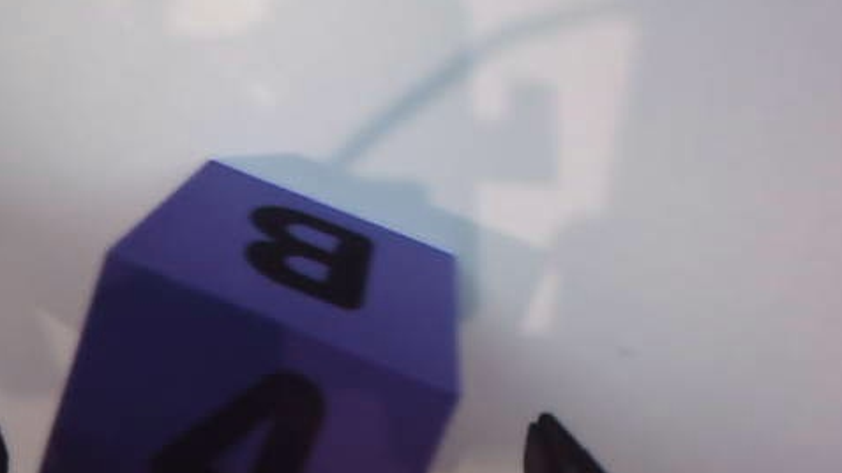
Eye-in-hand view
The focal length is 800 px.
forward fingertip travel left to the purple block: 0.4 inches.
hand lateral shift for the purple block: 0.1 inches left.
